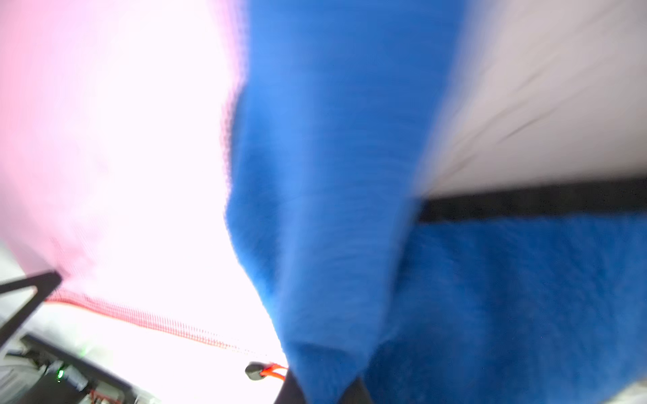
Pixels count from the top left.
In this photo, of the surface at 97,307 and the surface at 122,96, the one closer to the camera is the surface at 122,96.
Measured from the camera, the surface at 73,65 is 4.4 inches away.
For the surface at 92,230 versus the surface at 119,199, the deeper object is the surface at 92,230.
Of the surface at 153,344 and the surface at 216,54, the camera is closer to the surface at 216,54.
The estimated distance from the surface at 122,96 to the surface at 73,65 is 1.0 inches.
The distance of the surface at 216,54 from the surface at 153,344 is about 11.0 inches.
